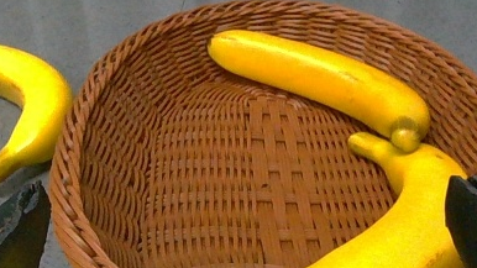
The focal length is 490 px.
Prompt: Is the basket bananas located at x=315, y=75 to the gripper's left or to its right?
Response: Right

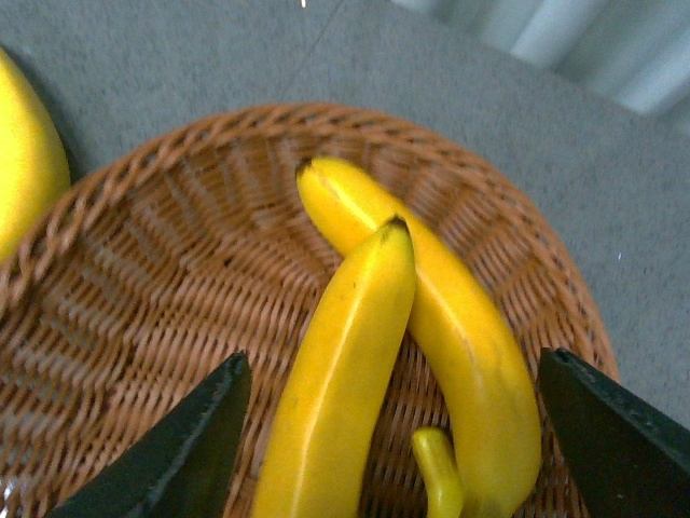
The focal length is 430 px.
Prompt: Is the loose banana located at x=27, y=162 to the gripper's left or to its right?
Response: Left

